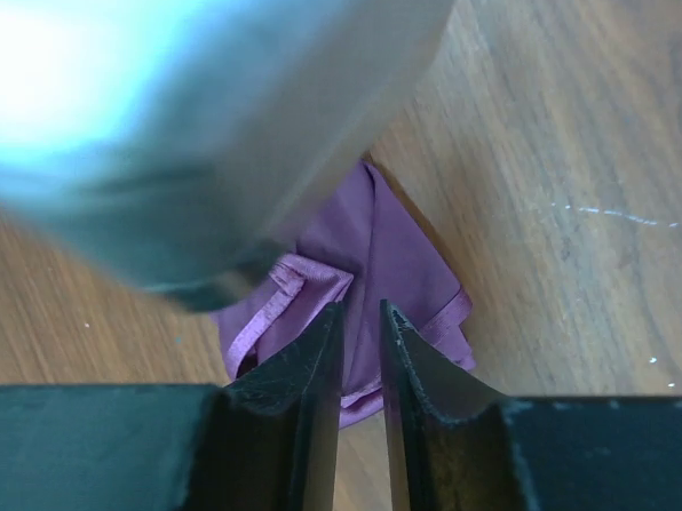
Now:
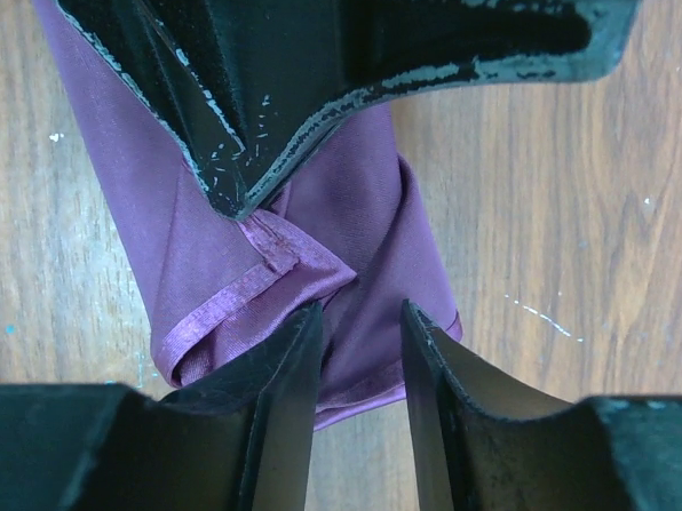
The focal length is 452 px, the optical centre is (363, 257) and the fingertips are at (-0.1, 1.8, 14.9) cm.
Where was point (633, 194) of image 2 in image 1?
[679, 37]
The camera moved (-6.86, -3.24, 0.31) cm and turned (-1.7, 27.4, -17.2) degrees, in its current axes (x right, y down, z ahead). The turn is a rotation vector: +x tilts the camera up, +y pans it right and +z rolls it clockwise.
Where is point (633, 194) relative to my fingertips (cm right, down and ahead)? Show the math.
Match in image 1: (679, 37)
Lens distortion: small
Corrected for the turn = (679, 37) rotated by (1.7, -27.4, 17.2) degrees = (467, 121)
Parallax in x = 467 - 633 = -166 px
Pixels from centre = 467 - 363 = 104 px
Depth = (focal length * move right - pixels from centre * move ahead) / parallax = (452 * (-6.86) - 104 * 0.31) / (-166) = (-3100.72 - 32.24) / (-166) = -3132.96 / (-166) = 18.9 cm
Right of the camera = (x - centre x) * depth / focal length = (633 - 363) * 18.9 / 452 = 11.3 cm
Down from the camera = (y - centre y) * depth / focal length = (194 - 257) * 18.9 / 452 = -2.6 cm
Offset = (right, down, depth) - fingertips = (11.3, -2.6, 18.9) - (-0.1, 1.8, 14.9) = (11.4, -4.4, 4.0) cm
If I closed now, would that point be between the fingertips? no
